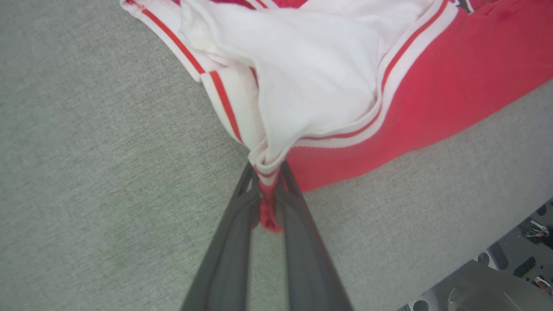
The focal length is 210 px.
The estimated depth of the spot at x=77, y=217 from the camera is 12.3 centimetres.
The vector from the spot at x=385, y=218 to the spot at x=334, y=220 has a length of 3.7 centimetres.
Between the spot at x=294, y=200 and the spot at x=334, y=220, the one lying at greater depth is the spot at x=334, y=220.
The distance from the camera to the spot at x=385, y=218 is 14.3 centimetres.
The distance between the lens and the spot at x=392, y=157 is 13.8 centimetres.
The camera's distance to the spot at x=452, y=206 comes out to 14.8 centimetres.
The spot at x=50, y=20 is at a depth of 12.7 centimetres.
